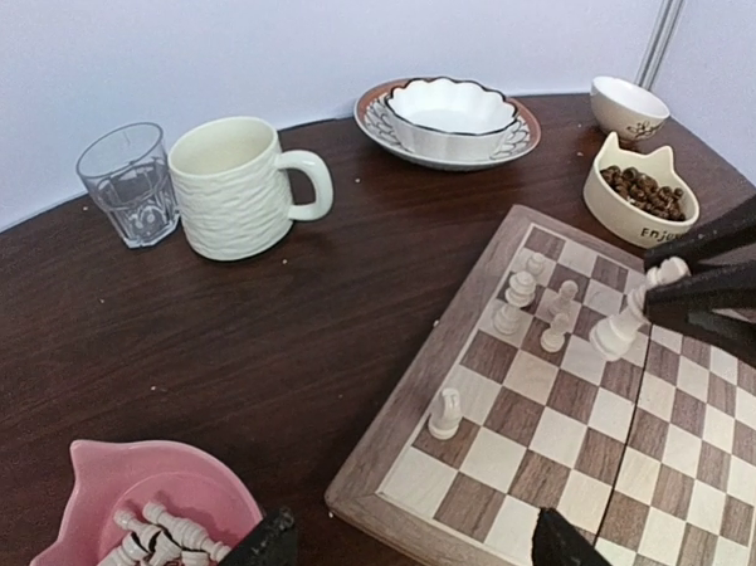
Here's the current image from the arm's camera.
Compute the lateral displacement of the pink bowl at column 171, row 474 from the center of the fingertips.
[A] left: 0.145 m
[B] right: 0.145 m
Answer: A
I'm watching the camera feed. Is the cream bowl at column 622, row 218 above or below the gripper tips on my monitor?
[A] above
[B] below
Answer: A
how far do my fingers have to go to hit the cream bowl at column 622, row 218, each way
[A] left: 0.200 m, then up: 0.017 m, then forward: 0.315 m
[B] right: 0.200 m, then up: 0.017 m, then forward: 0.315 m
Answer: B
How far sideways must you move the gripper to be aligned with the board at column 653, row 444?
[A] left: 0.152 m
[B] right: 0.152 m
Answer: B
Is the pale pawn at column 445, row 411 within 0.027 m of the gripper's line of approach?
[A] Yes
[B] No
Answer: B
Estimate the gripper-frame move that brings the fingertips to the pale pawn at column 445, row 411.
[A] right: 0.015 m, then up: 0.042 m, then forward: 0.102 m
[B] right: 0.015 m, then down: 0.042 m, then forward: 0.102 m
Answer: B
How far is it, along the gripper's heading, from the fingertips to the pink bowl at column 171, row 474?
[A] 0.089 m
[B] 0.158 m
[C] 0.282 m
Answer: A
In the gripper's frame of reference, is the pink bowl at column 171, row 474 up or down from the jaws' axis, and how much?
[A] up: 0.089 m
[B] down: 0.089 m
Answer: B
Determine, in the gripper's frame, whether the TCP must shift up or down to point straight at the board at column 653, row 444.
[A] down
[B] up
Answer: A
